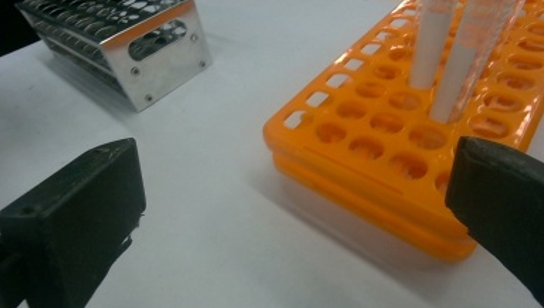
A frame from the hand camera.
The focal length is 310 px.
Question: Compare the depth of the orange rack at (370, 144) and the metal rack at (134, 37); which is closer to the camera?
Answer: Comparing the orange rack at (370, 144) with the metal rack at (134, 37), the nearer to the camera is the orange rack.

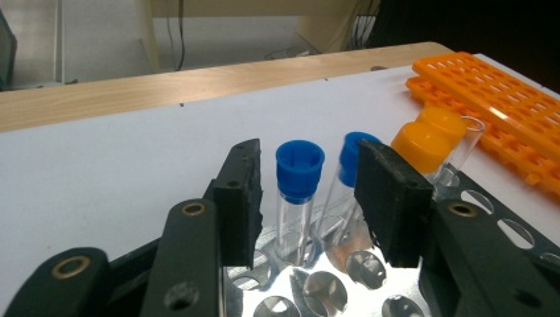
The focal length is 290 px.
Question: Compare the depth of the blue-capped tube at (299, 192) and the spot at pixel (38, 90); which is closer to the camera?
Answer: Comparing the blue-capped tube at (299, 192) with the spot at pixel (38, 90), the nearer to the camera is the blue-capped tube at (299, 192).

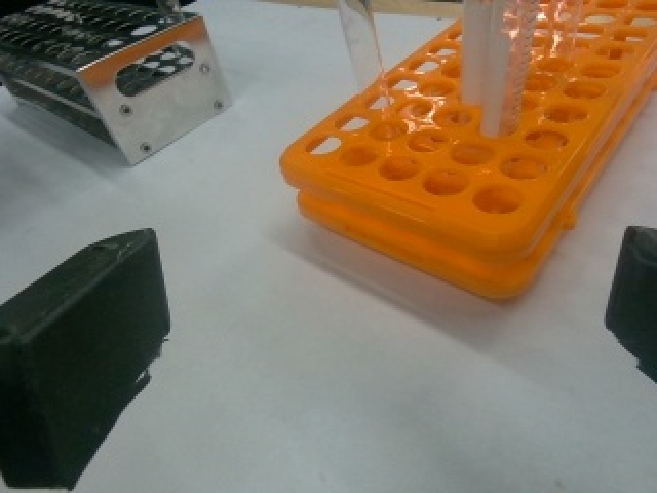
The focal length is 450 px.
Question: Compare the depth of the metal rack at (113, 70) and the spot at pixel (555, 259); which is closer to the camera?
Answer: Comparing the metal rack at (113, 70) with the spot at pixel (555, 259), the nearer to the camera is the spot at pixel (555, 259).

